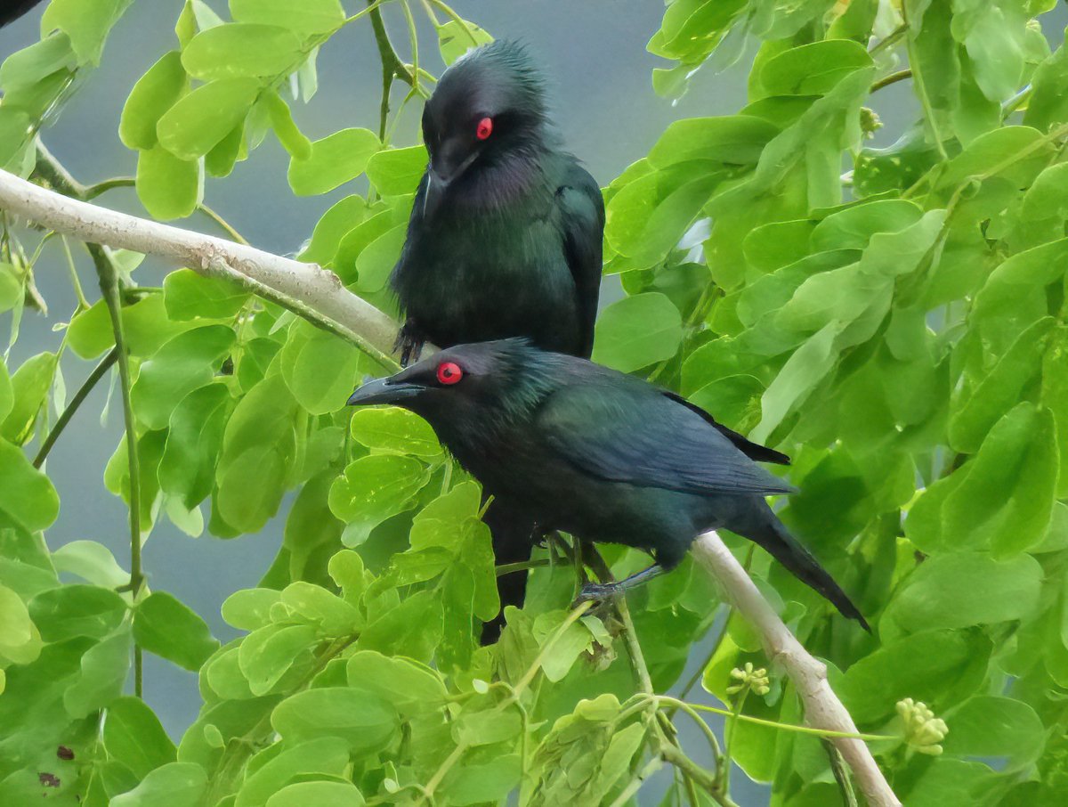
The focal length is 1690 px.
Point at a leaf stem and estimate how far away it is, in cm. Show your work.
Location: (130, 439)
Edges: (101, 247), (143, 693)
Span in pixels = √((143 − 101)² + (693 − 247)²) = 448 px
True span ≈ 16.8 cm
Distance = focal length × true span / span in pixels = 1690 × 16.8 / 448 = 63.4 cm
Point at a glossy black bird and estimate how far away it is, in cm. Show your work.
Location: (501, 239)
Edges: (492, 640), (497, 42)
Span in pixels = √((497 − 492)² + (640 − 42)²) = 598 px
True span ≈ 20.4 cm
Distance = focal length × true span / span in pixels = 1690 × 20.4 / 598 = 57.7 cm
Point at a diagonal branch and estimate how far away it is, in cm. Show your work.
Location: (205, 257)
Edges: (0, 187), (394, 325)
Span in pixels = √((394 − 0)² + (325 − 187)²) = 417 px
True span ≈ 12.8 cm
Distance = focal length × true span / span in pixels = 1690 × 12.8 / 417 = 51.9 cm
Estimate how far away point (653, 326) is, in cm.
57.3
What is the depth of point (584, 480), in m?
0.500
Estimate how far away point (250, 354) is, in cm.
64.2
